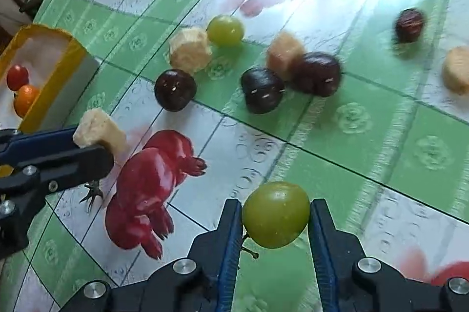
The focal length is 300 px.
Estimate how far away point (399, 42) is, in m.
0.190
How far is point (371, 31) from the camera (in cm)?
19.9
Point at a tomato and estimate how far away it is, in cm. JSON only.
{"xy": [27, 93], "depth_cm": 22.8}
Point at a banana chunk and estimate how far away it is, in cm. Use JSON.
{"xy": [189, 45], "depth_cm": 19.6}
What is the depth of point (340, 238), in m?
0.093
